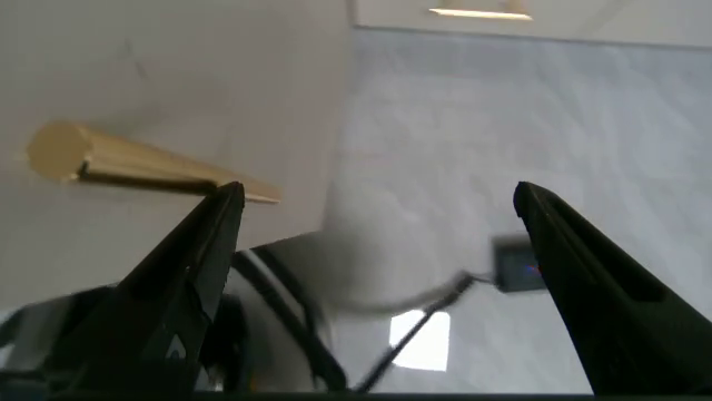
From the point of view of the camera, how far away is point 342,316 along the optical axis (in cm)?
80.1

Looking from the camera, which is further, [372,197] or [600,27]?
[372,197]

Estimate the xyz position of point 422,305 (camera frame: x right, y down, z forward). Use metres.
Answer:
(0.147, 0.231, 0.798)

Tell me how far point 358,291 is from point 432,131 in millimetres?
388

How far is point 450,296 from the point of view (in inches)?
31.40

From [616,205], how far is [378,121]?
55.9cm

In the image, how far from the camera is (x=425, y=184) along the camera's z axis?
808 millimetres

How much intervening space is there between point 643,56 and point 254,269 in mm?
933

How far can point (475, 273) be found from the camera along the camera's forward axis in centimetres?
79.8

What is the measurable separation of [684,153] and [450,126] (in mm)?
518

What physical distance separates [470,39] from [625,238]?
56.0 cm

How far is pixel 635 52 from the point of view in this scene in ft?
2.62

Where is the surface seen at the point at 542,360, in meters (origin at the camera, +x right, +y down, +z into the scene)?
(0.411, 0.351, 0.794)

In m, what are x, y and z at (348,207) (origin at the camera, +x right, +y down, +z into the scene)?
(-0.014, 0.016, 0.808)

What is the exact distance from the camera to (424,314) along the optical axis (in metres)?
0.80

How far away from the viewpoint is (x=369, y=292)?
80.1 centimetres

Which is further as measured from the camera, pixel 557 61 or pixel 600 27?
pixel 557 61

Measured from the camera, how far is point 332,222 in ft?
2.65

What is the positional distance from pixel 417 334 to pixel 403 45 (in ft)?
2.11

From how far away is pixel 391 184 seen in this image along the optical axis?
2.654ft
